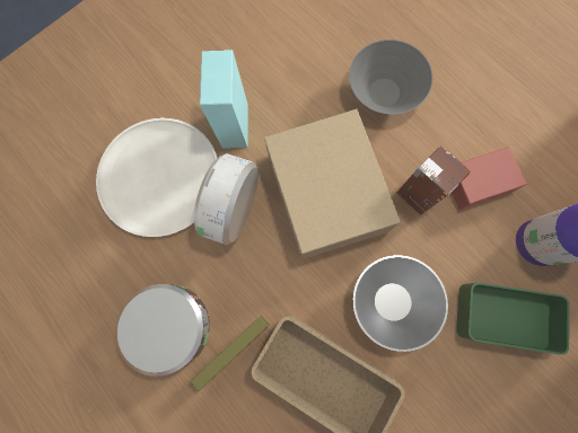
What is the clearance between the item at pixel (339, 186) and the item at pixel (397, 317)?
2.5 centimeters

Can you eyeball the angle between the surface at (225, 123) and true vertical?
0°

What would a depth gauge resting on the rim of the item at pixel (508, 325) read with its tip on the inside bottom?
2.8 centimeters

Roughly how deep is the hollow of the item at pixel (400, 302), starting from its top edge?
3.0 centimeters

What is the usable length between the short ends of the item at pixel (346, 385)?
12.1 centimeters

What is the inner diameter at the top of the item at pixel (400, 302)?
8.5 centimeters

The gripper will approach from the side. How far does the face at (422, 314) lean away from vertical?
42°

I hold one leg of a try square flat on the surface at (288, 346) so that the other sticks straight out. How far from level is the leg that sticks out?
90°

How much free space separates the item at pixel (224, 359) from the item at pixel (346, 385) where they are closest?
0.7 centimeters

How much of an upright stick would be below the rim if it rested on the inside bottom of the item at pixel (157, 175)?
0.8 centimeters

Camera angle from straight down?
12°

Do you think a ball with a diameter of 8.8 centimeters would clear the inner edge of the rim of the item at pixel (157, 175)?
yes

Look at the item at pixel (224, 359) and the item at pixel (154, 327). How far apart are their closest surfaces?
1.3 centimeters

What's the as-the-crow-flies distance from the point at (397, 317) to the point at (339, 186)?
14.7 centimeters

